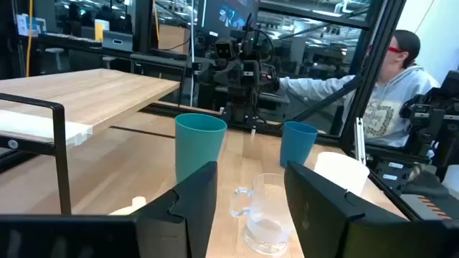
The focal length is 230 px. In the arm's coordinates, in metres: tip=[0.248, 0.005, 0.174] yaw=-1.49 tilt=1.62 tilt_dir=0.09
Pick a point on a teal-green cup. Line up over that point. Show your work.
Teal-green cup: pixel (201, 150)
Going straight down, the gripper lands: below the picture
Gap right in the picture ~ -0.041 m
Gap up in the picture ~ 0.237 m
Picture right, in the arm's axes = (cos(yaw), sin(yaw)) = (cos(-1.49), sin(-1.49)) = (0.081, -0.997)
Picture up, in the arm's axes = (-sin(yaw), cos(yaw)) = (0.997, 0.081)
Move = gap right * picture right + gap up * picture up = -0.041 * (0.081, -0.997) + 0.237 * (0.997, 0.081) = (0.233, 0.060) m
Target = tip + move = (0.248, 0.005) + (0.233, 0.060) = (0.481, 0.065) m
Length of the move = sqrt(0.233**2 + 0.060**2) = 0.241 m
Lined up before moving (within 0.02 m)? 0.241 >= 0.02, so no
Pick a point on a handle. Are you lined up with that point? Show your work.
Handle: pixel (237, 213)
Going straight down, the gripper lands: below the picture
Gap right in the picture ~ 0.028 m
Gap up in the picture ~ 0.195 m
Picture right, in the arm's axes = (cos(yaw), sin(yaw)) = (cos(-1.49), sin(-1.49)) = (0.081, -0.997)
Picture up, in the arm's axes = (-sin(yaw), cos(yaw)) = (0.997, 0.081)
Move = gap right * picture right + gap up * picture up = 0.028 * (0.081, -0.997) + 0.195 * (0.997, 0.081) = (0.197, -0.012) m
Target = tip + move = (0.248, 0.005) + (0.197, -0.012) = (0.445, -0.007) m
Length of the move = sqrt(0.197**2 + (-0.012)**2) = 0.197 m
Lined up (within 0.02 m)? 0.197 >= 0.02, so no
